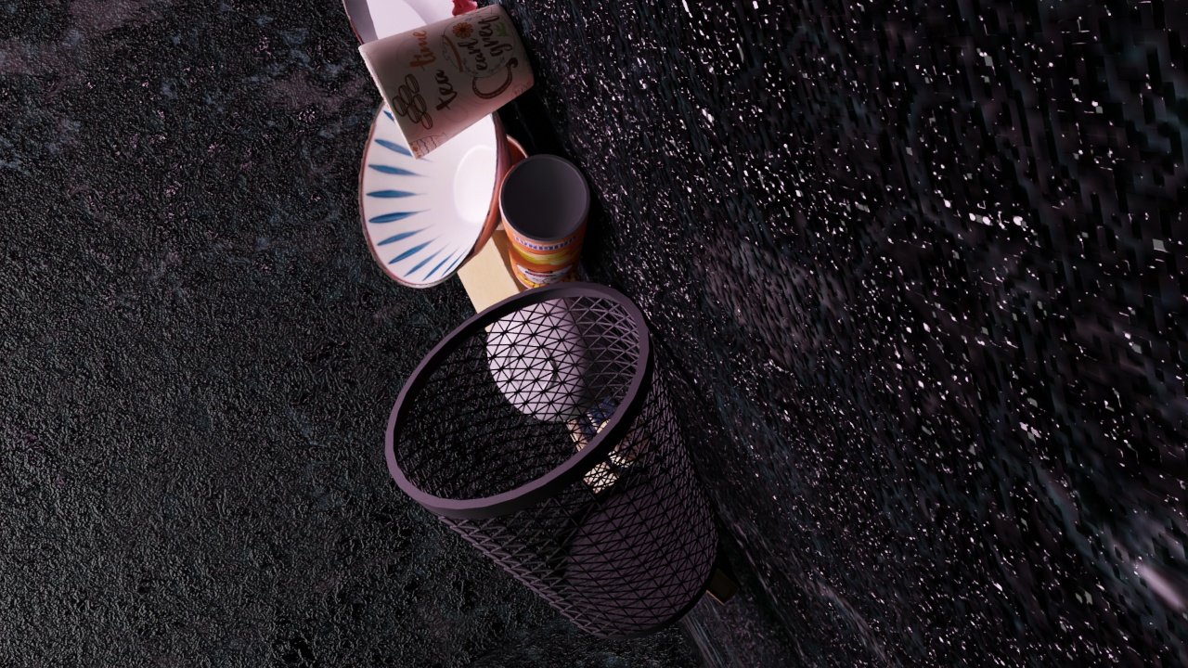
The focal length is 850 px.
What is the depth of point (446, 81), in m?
0.555
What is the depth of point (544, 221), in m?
0.648
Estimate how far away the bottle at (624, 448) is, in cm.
95.2
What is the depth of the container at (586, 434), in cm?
121.1
